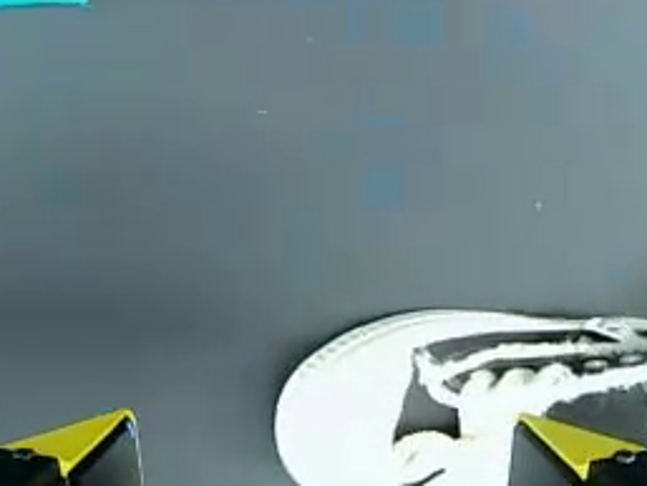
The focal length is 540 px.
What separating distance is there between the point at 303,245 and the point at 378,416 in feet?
0.311

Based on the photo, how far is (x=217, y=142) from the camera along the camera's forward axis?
0.870 ft

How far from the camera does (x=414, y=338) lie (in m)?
0.249

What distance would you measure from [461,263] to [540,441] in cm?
20.9

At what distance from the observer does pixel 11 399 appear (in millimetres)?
237

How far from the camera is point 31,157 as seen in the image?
245mm

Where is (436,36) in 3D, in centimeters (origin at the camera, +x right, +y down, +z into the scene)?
(6.7, -12.2, 29.3)

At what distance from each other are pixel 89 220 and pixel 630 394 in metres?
0.279

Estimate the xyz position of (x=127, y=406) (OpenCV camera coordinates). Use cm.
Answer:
(-10.0, 8.4, 25.0)

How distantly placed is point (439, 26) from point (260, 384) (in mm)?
227

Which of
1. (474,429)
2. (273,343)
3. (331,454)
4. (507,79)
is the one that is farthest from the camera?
(507,79)

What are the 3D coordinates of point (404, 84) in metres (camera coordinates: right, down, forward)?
(0.045, -0.089, 0.287)

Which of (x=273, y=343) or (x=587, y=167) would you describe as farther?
(x=587, y=167)

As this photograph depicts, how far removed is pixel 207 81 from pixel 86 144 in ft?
0.233

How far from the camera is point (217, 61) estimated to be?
267 millimetres

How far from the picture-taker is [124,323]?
252 mm

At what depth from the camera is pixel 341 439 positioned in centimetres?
23.4

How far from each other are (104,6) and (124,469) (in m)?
0.249

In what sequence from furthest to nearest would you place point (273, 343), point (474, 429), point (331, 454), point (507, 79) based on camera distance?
point (507, 79) > point (273, 343) > point (331, 454) > point (474, 429)

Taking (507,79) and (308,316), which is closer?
(308,316)

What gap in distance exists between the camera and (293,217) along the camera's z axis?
10.69 inches

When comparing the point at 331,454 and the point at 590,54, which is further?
the point at 590,54

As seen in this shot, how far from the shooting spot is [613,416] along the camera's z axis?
21.2 cm
